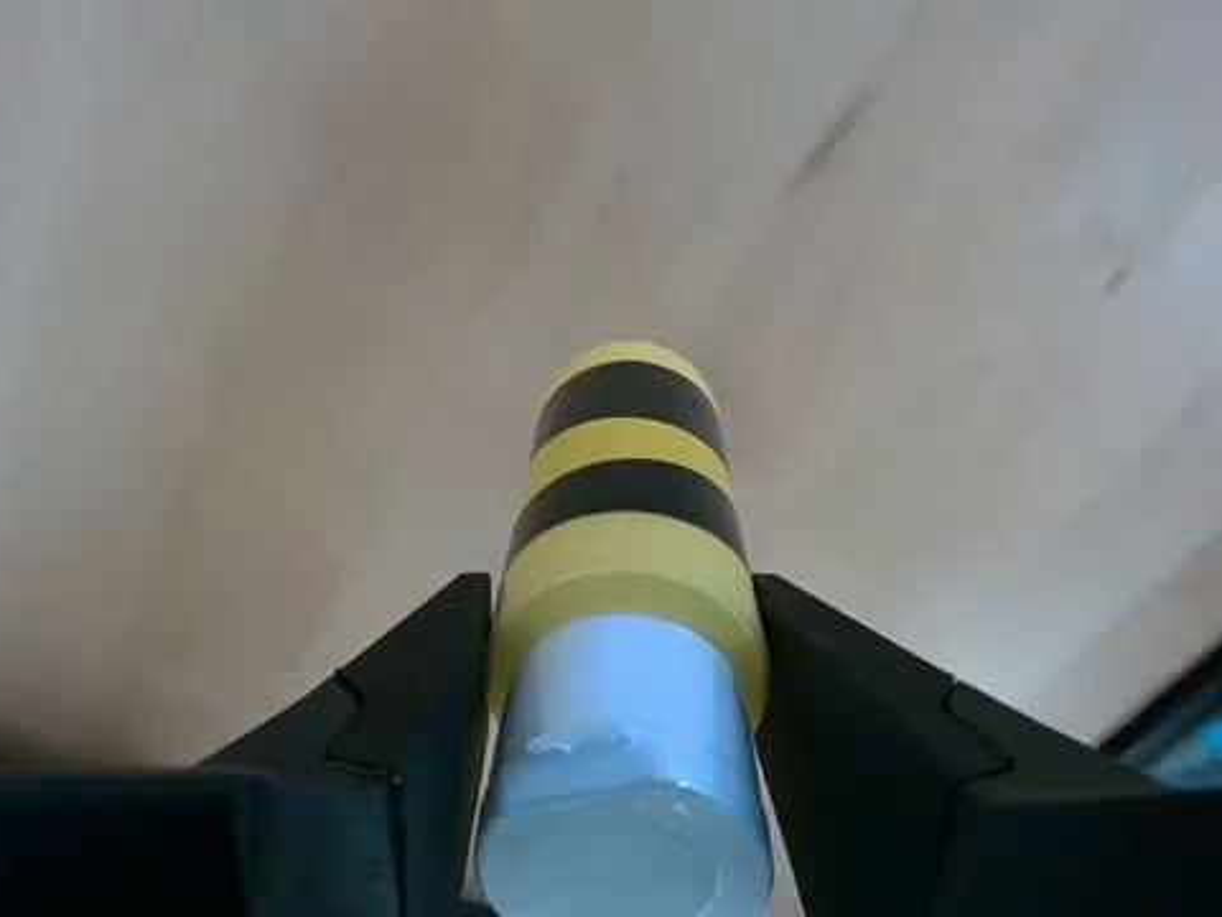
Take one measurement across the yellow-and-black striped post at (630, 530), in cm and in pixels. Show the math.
Real size ≈ 2.7 cm
Edges: (518, 522), (741, 538)
Apparent size = √((741 - 518)² + (538 - 522)²) = 224 px
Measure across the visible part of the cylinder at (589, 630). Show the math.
Real size ≈ 2.8 cm
Edges: (492, 630), (759, 630)
Apparent size = 759 - 492 = 267 px
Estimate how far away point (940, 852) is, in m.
0.060
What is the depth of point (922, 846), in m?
0.062
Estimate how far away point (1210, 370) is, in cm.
22.7
